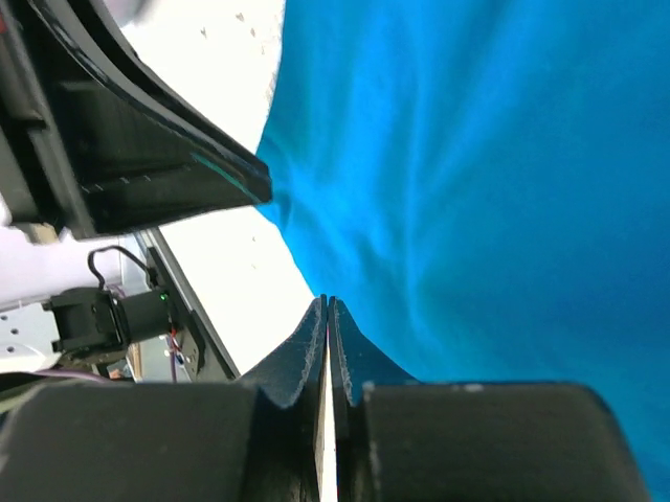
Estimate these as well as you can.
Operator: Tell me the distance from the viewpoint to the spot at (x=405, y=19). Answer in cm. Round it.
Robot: Approx. 16 cm
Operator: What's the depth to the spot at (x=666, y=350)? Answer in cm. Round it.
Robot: Approx. 11 cm
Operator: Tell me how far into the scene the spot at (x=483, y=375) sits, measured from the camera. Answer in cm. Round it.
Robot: Approx. 17 cm
